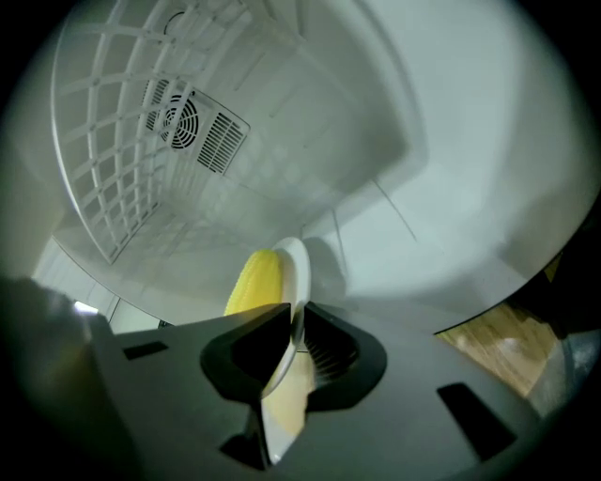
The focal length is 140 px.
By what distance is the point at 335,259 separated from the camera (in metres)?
0.143

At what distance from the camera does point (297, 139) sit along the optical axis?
0.552 ft

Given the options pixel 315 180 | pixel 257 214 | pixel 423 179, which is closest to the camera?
pixel 423 179

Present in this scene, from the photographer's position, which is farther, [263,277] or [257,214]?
[257,214]

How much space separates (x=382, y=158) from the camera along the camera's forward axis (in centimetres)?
15.3

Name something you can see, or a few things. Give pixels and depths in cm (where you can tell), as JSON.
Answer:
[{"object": "plate", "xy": [298, 268]}, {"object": "fan vent", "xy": [179, 117]}, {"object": "corn", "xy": [255, 281], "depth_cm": 13.4}]

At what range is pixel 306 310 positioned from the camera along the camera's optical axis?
98 millimetres

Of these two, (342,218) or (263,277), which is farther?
(342,218)

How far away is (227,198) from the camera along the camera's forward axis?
0.241m

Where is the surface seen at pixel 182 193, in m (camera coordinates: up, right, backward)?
(0.087, -0.234, -0.229)

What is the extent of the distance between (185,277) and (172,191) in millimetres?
175

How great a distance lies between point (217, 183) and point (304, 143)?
6.35 inches

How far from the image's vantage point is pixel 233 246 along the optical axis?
31.4 cm

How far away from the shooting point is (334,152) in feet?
0.577

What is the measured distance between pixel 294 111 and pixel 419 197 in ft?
0.557

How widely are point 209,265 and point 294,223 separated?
0.190 metres

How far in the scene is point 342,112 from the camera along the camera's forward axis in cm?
13.6

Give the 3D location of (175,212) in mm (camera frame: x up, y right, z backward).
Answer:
(53, -264, -241)
